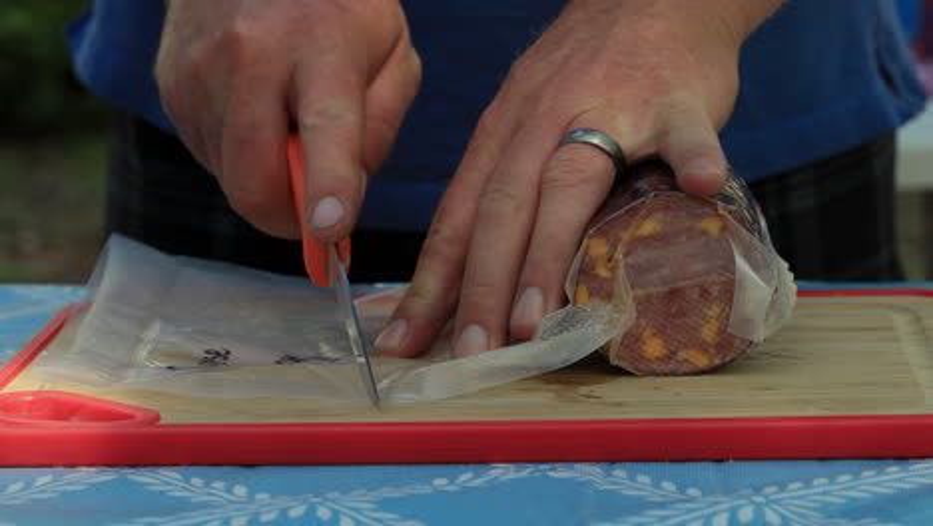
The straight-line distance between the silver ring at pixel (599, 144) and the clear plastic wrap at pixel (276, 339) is 0.151 m.
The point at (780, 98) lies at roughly 0.940 m from the camera.
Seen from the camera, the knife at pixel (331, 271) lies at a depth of 0.770 m.
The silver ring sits 0.756 m from the camera.
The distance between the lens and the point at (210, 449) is 0.683 m.
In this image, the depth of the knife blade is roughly 0.743 m.
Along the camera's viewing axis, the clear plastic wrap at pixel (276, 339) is 0.808 m out.
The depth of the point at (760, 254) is 0.751 m.
